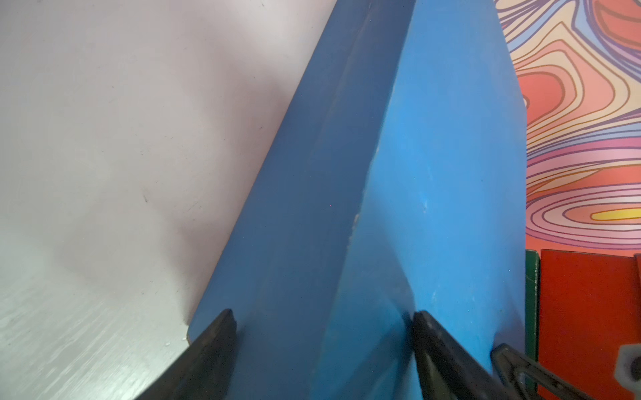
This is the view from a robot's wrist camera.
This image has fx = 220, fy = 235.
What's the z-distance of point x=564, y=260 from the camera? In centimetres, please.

Approximately 29.4 centimetres.

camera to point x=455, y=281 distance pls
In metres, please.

Approximately 0.125 metres.

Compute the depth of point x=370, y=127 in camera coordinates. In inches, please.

Approximately 3.8 inches.

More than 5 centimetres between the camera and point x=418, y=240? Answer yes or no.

Yes.

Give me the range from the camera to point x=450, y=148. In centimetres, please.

Approximately 12.9 centimetres.

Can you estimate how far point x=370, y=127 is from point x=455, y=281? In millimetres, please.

Approximately 95 millimetres.

